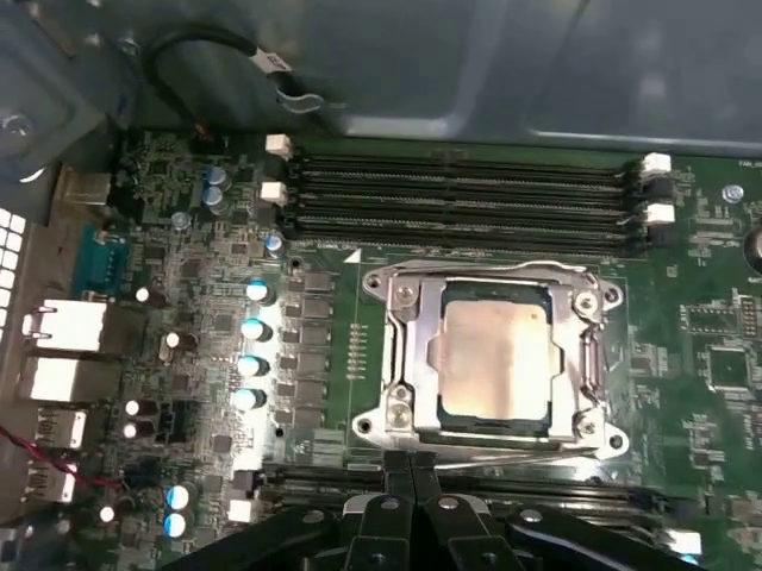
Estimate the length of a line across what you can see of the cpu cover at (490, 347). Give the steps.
Actual size ≈ 7.3 cm
Edge pixels: (490, 267), (490, 460)
Size in pixels = 460 - 267 = 193 px
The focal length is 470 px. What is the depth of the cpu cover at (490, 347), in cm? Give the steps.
Depth = focal length · actual size / size in pixels = 470 · 7.3 / 193 = 17.8 cm
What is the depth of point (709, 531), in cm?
17.0
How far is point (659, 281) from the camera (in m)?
0.188
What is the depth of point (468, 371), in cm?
17.4
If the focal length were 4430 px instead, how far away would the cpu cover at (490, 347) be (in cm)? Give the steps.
Depth = focal length · actual size / size in pixels = 4430 · 7.3 / 193 = 167.6 cm
